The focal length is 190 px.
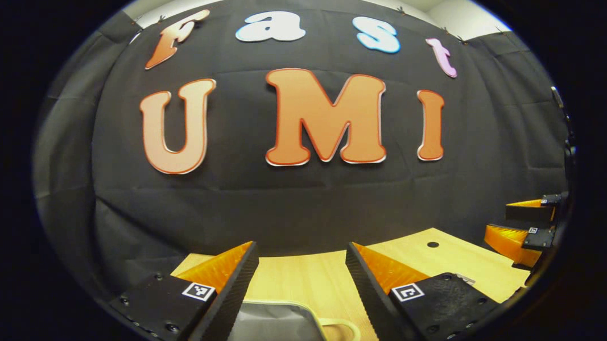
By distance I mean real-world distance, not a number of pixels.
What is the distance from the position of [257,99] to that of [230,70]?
0.145 meters

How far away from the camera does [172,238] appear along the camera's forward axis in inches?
20.80

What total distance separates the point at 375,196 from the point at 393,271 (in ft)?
1.795

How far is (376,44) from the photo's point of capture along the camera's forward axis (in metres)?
0.468

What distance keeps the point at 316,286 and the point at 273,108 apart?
60.0 cm

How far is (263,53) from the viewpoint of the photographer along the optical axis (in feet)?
1.420

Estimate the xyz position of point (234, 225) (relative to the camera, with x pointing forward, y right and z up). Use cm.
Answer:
(54.7, -23.0, -20.9)

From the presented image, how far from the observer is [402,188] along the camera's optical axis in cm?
60.4

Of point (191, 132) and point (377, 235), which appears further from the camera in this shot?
point (377, 235)

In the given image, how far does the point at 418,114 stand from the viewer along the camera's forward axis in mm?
555

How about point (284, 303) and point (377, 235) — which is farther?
point (377, 235)

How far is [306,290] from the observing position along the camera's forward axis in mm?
406

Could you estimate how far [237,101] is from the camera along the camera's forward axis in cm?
45.7

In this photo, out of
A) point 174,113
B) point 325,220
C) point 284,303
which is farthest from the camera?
point 325,220

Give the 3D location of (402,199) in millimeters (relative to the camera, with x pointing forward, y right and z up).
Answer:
(614, 382, -126)

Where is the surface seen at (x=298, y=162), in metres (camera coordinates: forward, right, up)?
(0.523, -0.015, 0.027)

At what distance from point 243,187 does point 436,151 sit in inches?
29.58

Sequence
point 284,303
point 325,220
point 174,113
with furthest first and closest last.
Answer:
1. point 325,220
2. point 174,113
3. point 284,303

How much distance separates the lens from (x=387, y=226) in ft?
2.073

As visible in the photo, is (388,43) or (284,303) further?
(388,43)

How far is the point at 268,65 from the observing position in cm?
44.6

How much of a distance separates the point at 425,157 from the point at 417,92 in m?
0.294

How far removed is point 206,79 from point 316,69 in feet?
1.091
